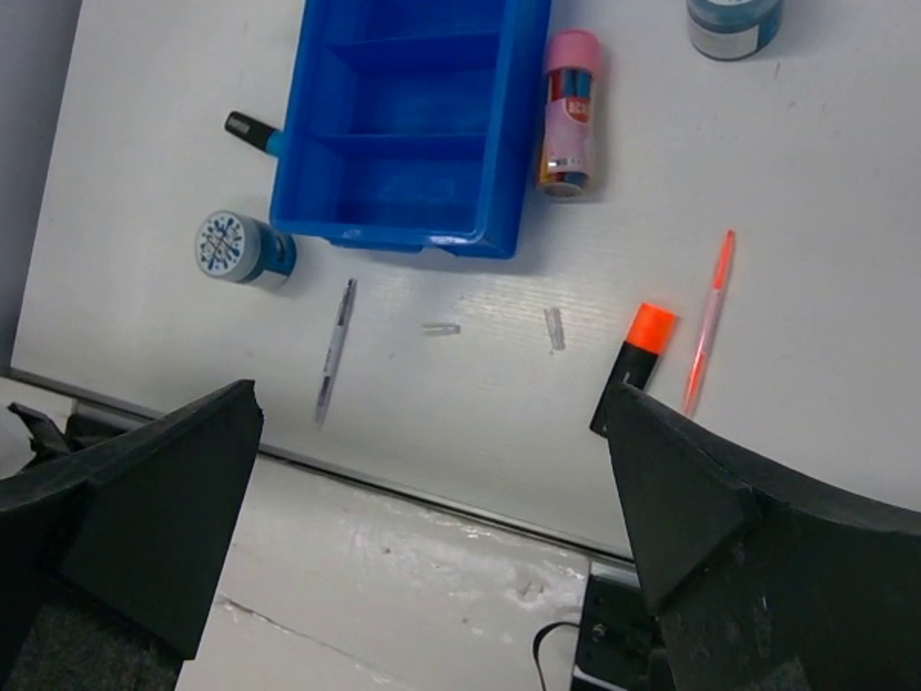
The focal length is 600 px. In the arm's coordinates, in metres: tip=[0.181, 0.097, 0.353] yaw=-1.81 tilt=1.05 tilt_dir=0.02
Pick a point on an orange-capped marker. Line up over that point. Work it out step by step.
Orange-capped marker: pixel (636, 363)
Where the gripper would land: (635, 394)
Offset right in the image ≈ 0.003 m
Offset up in the image ≈ 0.022 m
Image right, in the arm's axes = (cos(yaw), sin(yaw)) = (cos(-1.81), sin(-1.81)) = (-0.237, -0.972)
Image up, in the arm's axes = (-sin(yaw), cos(yaw)) = (0.972, -0.237)
Move = offset right × image right + offset up × image up = 0.003 × (-0.237, -0.972) + 0.022 × (0.972, -0.237) = (0.021, -0.008) m
Goal = tip + move = (0.181, 0.097) + (0.021, -0.008) = (0.202, 0.089) m
Distance to move = √(0.021² + (-0.008)²) = 0.022 m
Already lined up (within 0.02 m)? 0.022 ≥ 0.02, so no
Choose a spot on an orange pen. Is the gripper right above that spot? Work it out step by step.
Orange pen: pixel (708, 323)
Where the gripper would land: (635, 394)
Offset right in the image ≈ 0.053 m
Offset up in the image ≈ 0.051 m
Image right, in the arm's axes = (cos(yaw), sin(yaw)) = (cos(-1.81), sin(-1.81)) = (-0.237, -0.972)
Image up, in the arm's axes = (-sin(yaw), cos(yaw)) = (0.972, -0.237)
Move = offset right × image right + offset up × image up = 0.053 × (-0.237, -0.972) + 0.051 × (0.972, -0.237) = (0.037, -0.064) m
Goal = tip + move = (0.181, 0.097) + (0.037, -0.064) = (0.218, 0.033) m
Distance to move = √(0.037² + (-0.064)²) = 0.074 m
Lined up (within 0.02 m)? 0.074 ≥ 0.02, so no
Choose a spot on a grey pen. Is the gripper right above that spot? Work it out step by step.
Grey pen: pixel (335, 349)
Where the gripper would land: (635, 394)
Offset right in the image ≈ -0.272 m
Offset up in the image ≈ 0.042 m
Image right, in the arm's axes = (cos(yaw), sin(yaw)) = (cos(-1.81), sin(-1.81)) = (-0.237, -0.972)
Image up, in the arm's axes = (-sin(yaw), cos(yaw)) = (0.972, -0.237)
Move = offset right × image right + offset up × image up = -0.272 × (-0.237, -0.972) + 0.042 × (0.972, -0.237) = (0.105, 0.254) m
Goal = tip + move = (0.181, 0.097) + (0.105, 0.254) = (0.286, 0.351) m
Distance to move = √(0.105² + 0.254²) = 0.275 m
Lined up (within 0.02 m)? 0.275 ≥ 0.02, so no
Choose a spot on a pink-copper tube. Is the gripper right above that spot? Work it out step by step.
Pink-copper tube: pixel (568, 112)
Where the gripper would land: (635, 394)
Offset right in the image ≈ -0.035 m
Offset up in the image ≈ 0.211 m
Image right, in the arm's axes = (cos(yaw), sin(yaw)) = (cos(-1.81), sin(-1.81)) = (-0.237, -0.972)
Image up, in the arm's axes = (-sin(yaw), cos(yaw)) = (0.972, -0.237)
Move = offset right × image right + offset up × image up = -0.035 × (-0.237, -0.972) + 0.211 × (0.972, -0.237) = (0.213, -0.016) m
Goal = tip + move = (0.181, 0.097) + (0.213, -0.016) = (0.394, 0.081) m
Distance to move = √(0.213² + (-0.016)²) = 0.214 m
Lined up (within 0.02 m)? 0.214 ≥ 0.02, so no
